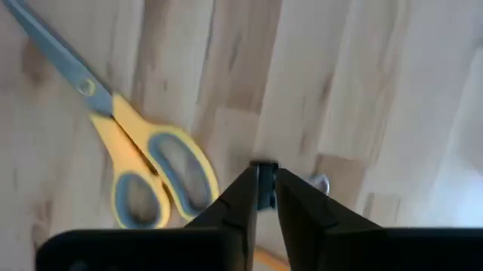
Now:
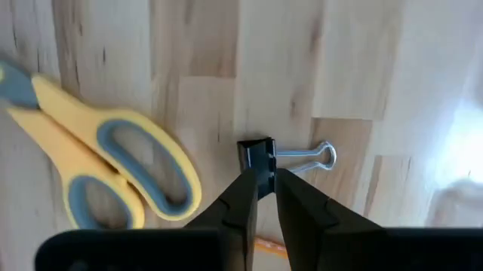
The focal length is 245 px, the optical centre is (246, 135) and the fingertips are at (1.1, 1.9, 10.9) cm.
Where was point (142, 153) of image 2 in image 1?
[178, 163]
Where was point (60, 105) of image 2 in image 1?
[127, 116]
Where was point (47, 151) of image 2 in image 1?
[110, 150]
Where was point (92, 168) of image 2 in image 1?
[139, 168]
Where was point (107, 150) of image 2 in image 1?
[153, 156]
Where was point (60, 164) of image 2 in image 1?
[116, 161]
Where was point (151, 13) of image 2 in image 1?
[205, 59]
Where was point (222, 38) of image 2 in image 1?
[254, 82]
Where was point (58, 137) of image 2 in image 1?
[120, 140]
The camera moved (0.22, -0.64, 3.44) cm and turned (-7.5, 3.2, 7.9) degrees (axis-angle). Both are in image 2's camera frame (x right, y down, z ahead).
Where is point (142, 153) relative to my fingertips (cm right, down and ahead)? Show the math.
In image 1: (178, 163)
Lens distortion: small
Corrected for the turn = (178, 163) rotated by (7.5, -3.2, -7.9) degrees = (166, 141)
Shift in x = 166 − 142 = 24 px
Pixels from centre = 166 − 246 = -80 px
Depth = (focal length × move right − pixels from centre × move ahead) ÷ shift = (245 × 0.22 − (-80) × 3.44) ÷ 24 = (53.9 − (-275.2)) ÷ 24 = 329.1 ÷ 24 = 13.7 cm
Right of the camera = (x − centre x) × depth ÷ focal length = (142 − 246) × 13.7 ÷ 245 = -5.8 cm
Down from the camera = (y − centre y) × depth ÷ focal length = (153 − 135) × 13.7 ÷ 245 = 1.0 cm
From the fingertips = (right, down, depth) − fingertips = (-5.8, 1.0, 13.7) − (1.1, 1.9, 10.9) = (-6.9, -0.9, 2.8) cm
Between the fingers? no
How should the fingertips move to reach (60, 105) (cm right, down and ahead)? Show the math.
In image 1: (127, 116)
Lens distortion: small
Corrected for the turn = (127, 116) rotated by (7.5, -3.2, -7.9) degrees = (104, 101)
Shift in x = 104 − 60 = 44 px
Pixels from centre = 104 − 246 = -142 px
Depth = (focal length × move right − pixels from centre × move ahead) ÷ shift = (245 × 0.22 − (-142) × 3.44) ÷ 44 = (53.9 − (-488.48)) ÷ 44 = 542.38 ÷ 44 = 12.3 cm
Right of the camera = (x − centre x) × depth ÷ focal length = (60 − 246) × 12.3 ÷ 245 = -9.3 cm
Down from the camera = (y − centre y) × depth ÷ focal length = (105 − 135) × 12.3 ÷ 245 = -1.5 cm
From the fingertips = (right, down, depth) − fingertips = (-9.3, -1.5, 12.3) − (1.1, 1.9, 10.9) = (-10.4, -3.4, 1.4) cm
Between the fingers? no
